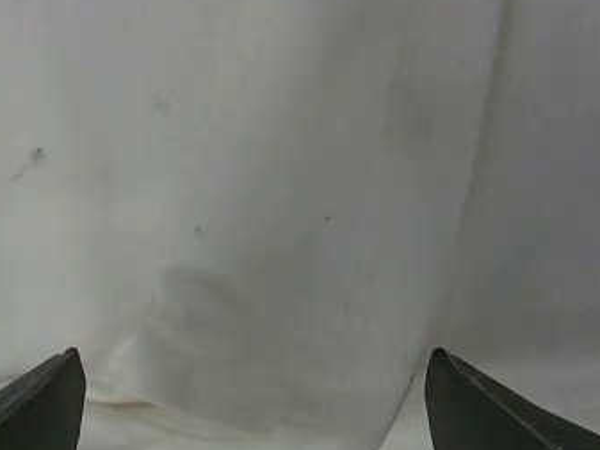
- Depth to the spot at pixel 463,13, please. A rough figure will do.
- 6 inches.
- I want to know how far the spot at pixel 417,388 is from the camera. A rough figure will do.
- 7 inches.
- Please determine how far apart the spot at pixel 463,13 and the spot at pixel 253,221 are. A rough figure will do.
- 3 inches.
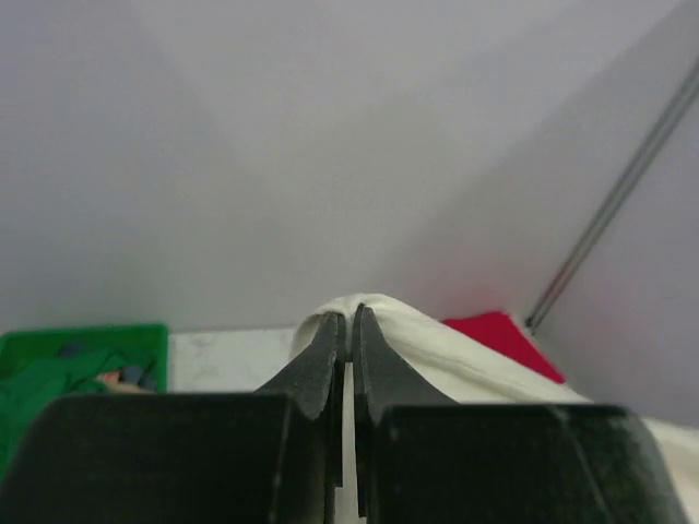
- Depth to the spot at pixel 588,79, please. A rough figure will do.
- 28 inches.
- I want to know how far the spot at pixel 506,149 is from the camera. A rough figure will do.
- 30 inches.
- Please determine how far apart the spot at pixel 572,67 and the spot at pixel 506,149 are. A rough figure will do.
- 6 inches.
